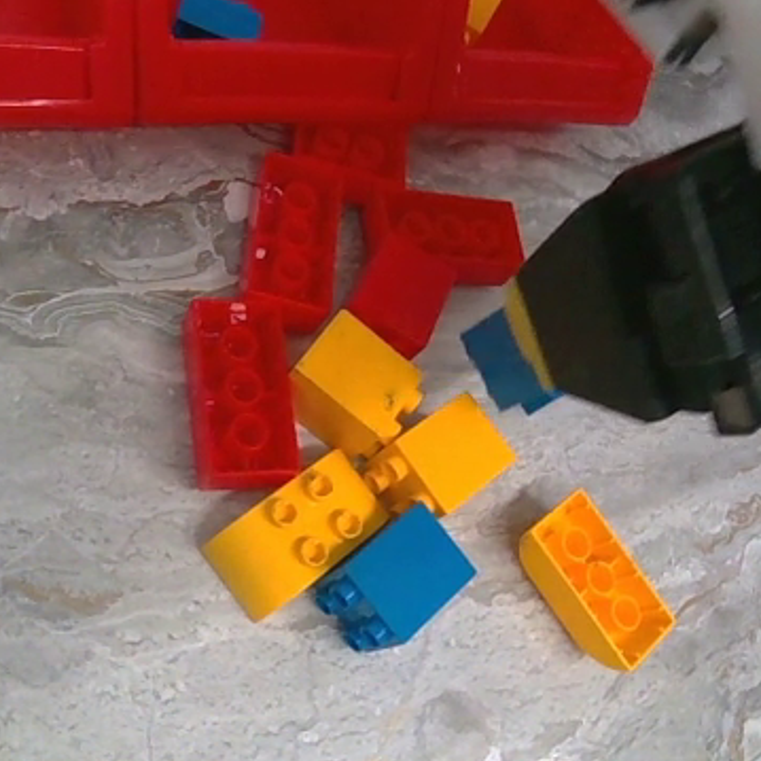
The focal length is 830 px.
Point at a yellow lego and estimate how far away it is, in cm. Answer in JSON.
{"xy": [583, 571], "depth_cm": 31.8}
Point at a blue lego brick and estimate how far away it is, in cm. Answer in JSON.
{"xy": [395, 586], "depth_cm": 27.2}
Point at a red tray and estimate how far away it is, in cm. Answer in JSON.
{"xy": [554, 58], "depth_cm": 36.4}
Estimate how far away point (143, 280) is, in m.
0.307
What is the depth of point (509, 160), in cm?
40.0
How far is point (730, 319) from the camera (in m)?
0.175
